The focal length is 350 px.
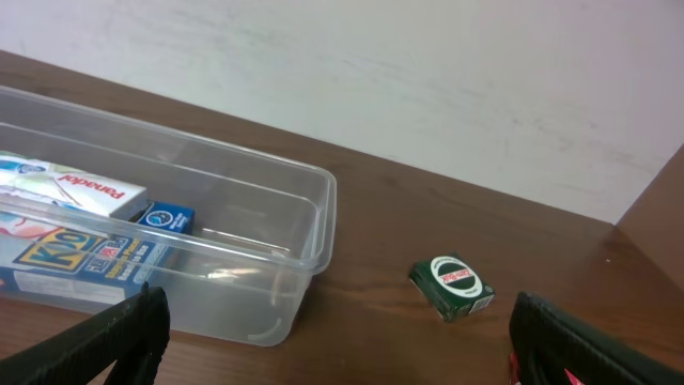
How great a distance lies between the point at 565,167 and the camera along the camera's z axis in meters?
0.606

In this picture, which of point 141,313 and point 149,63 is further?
point 149,63

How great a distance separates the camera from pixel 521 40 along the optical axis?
511 mm

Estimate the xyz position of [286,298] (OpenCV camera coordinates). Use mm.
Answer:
(-34, 72, 230)

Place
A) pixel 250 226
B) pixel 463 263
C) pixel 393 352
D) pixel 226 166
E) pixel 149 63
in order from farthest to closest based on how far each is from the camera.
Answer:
pixel 149 63 → pixel 463 263 → pixel 250 226 → pixel 226 166 → pixel 393 352

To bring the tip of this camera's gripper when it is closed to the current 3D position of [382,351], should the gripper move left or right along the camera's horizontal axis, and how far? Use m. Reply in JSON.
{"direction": "right", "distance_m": 0.036}

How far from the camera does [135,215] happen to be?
0.285 metres

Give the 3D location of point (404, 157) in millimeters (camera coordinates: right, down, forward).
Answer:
(117, -59, 618)

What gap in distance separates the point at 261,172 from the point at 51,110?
186mm

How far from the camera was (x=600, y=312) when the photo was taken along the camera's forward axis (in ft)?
1.349

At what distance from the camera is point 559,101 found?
0.551 m

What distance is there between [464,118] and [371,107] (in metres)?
0.156

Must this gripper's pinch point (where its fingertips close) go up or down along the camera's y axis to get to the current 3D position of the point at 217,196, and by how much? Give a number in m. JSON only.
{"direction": "up", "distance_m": 0.030}

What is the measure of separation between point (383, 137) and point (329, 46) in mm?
173

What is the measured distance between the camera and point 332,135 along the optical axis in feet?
1.991

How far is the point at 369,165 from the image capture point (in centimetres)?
58.2

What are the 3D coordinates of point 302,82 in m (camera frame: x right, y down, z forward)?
(-0.058, -0.176, 0.564)

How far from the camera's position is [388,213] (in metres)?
0.471

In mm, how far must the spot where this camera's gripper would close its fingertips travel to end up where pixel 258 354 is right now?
192

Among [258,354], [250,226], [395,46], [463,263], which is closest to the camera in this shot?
[258,354]

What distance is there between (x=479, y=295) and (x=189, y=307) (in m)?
0.262

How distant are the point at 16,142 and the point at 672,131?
87.9cm

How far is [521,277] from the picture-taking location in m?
0.428

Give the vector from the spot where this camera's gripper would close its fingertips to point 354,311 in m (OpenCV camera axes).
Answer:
(0.014, 0.075, 0.219)

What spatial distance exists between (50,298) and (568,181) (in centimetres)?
72.8

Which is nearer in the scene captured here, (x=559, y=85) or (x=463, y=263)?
(x=463, y=263)

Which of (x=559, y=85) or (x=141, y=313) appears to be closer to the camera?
(x=141, y=313)
